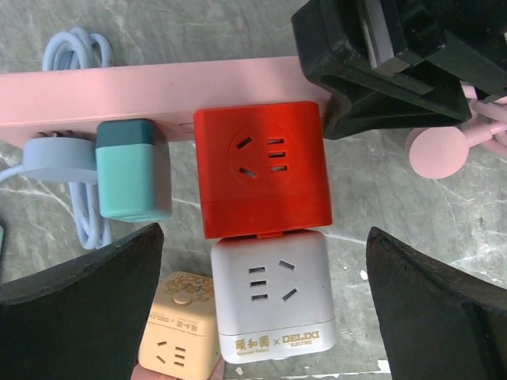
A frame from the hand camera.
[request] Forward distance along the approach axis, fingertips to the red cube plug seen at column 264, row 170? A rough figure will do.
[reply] The red cube plug seen at column 264, row 170 is 1 in ahead.
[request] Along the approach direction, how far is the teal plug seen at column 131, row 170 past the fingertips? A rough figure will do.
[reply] The teal plug seen at column 131, row 170: 1 in.
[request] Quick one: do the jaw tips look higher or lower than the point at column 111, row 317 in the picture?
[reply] The jaw tips are higher in the picture.
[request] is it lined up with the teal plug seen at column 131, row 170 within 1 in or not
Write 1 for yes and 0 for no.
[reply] 0
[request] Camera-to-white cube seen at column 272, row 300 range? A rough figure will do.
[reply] Looks like 6 in.
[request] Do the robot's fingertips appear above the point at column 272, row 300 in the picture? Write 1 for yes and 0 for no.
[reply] 1.
